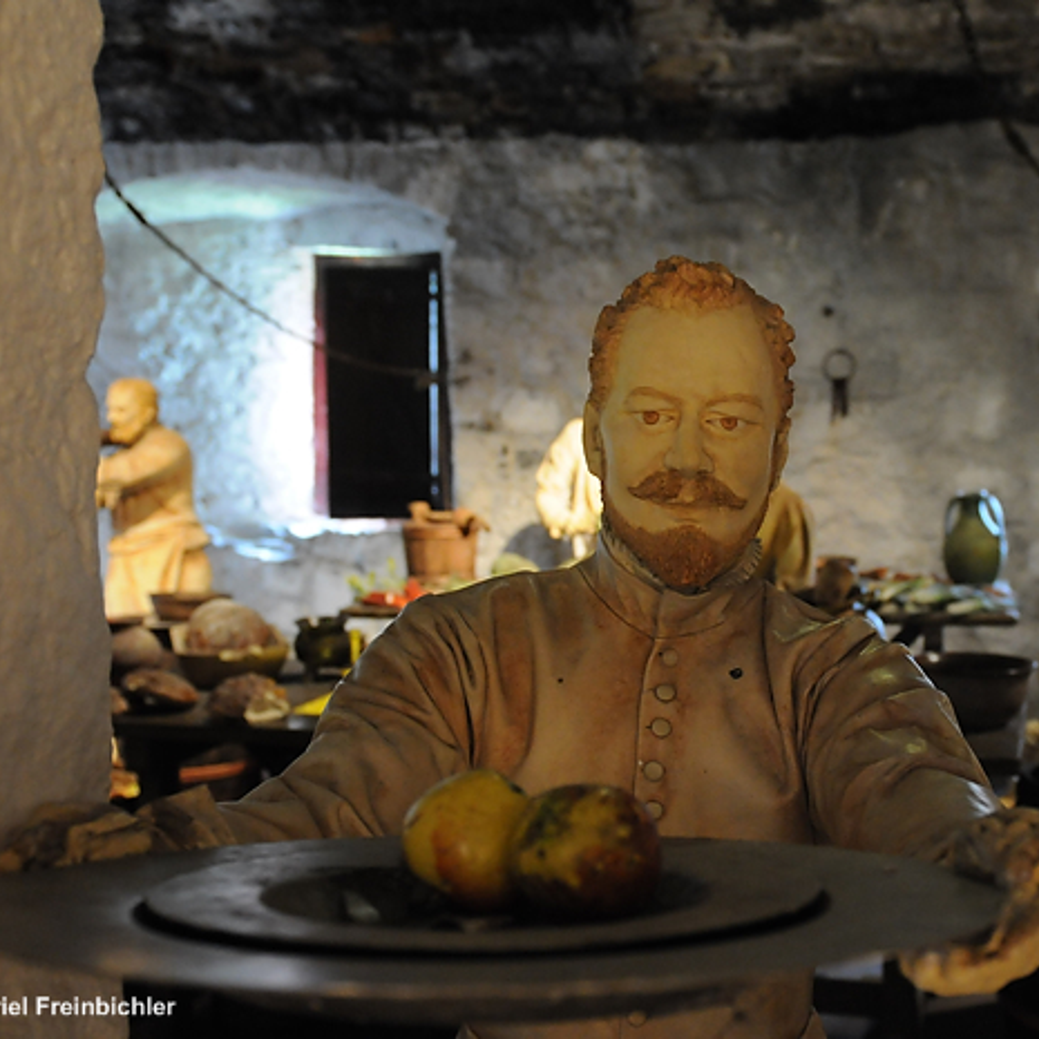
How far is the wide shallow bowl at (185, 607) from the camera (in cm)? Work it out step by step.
Edges: (151, 602), (230, 598)
True span ~ 27.9 cm
Apparent span = sqrt((230 - 151)**2 + (602 - 598)**2) = 79 px
Focal length ~ 1320 px
Depth = focal length * true span / apparent span = 1320 * 27.9 / 79 = 466.2 cm
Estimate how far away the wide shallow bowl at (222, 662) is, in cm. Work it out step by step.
Edges: (171, 644), (290, 654)
True span ~ 35.4 cm
Apparent span = sqrt((290 - 171)**2 + (654 - 644)**2) = 119 px
Depth = focal length * true span / apparent span = 1320 * 35.4 / 119 = 392.7 cm
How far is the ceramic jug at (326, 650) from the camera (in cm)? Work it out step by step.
Edges: (316, 618), (316, 678)
True span ~ 18.5 cm
Apparent span = 678 - 618 = 60 px
Depth = focal length * true span / apparent span = 1320 * 18.5 / 60 = 407.0 cm
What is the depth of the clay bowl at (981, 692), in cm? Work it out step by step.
Edges: (919, 665), (1033, 665)
True span ~ 30.1 cm
Apparent span = 1033 - 919 = 114 px
Depth = focal length * true span / apparent span = 1320 * 30.1 / 114 = 348.5 cm
